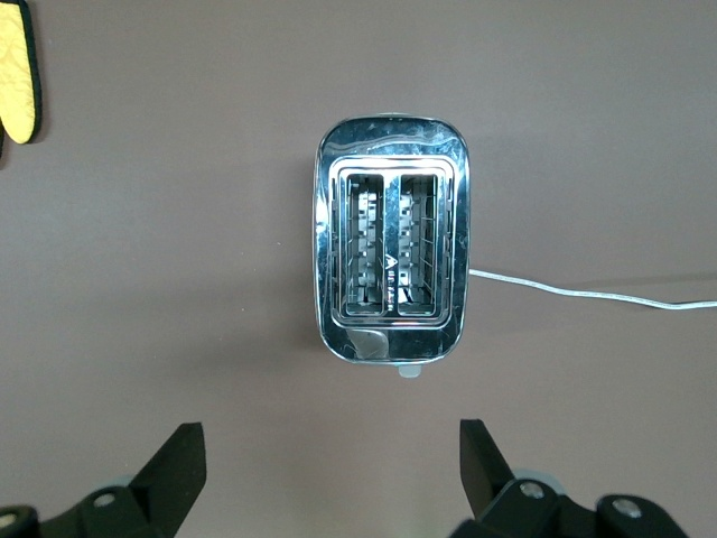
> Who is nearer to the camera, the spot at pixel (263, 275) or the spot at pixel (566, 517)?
The spot at pixel (566, 517)
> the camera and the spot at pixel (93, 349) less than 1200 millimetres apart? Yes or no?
Yes
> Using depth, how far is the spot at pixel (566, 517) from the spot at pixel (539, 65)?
600 millimetres
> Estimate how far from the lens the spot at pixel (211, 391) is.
638 millimetres
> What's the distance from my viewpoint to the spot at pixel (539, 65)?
567 millimetres
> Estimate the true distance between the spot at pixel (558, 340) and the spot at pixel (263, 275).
431 millimetres
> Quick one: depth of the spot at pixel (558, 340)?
619 millimetres
